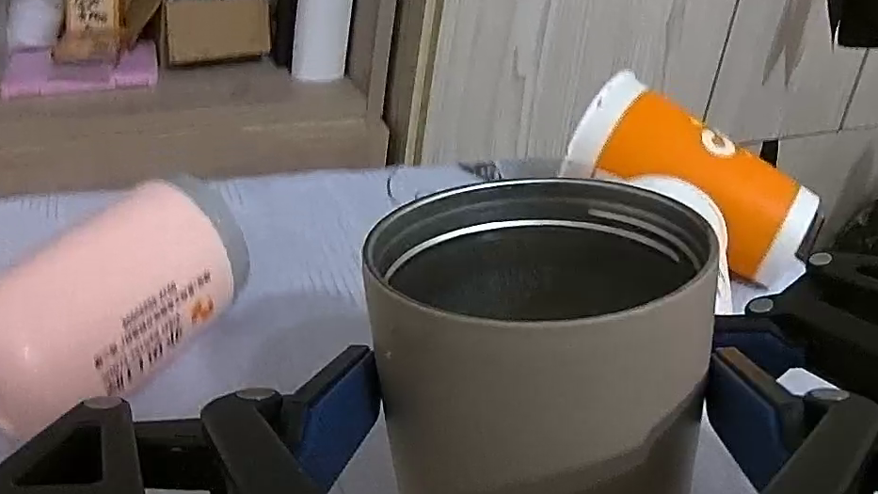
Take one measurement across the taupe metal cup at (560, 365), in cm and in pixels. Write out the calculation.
Actual span ≈ 6.0 cm
Endpoints: (378, 365), (708, 365)
Span in the image = 708 - 378 = 330 px
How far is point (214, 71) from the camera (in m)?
0.69
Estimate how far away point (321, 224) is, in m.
0.35
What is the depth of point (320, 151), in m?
0.66
